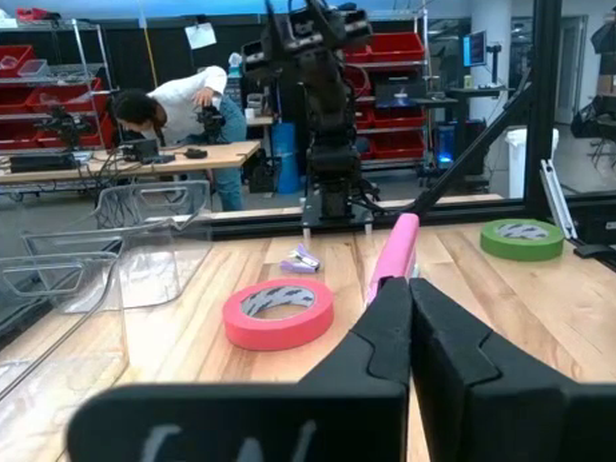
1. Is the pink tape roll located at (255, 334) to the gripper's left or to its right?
It's left for the pink tape roll located at (255, 334).
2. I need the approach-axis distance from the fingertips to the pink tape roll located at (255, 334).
10.7 inches forward.
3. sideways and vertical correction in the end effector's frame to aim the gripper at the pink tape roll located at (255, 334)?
To line the gripper up with the pink tape roll located at (255, 334) in its own frame, it should move 5.0 inches left and 7.6 inches down.
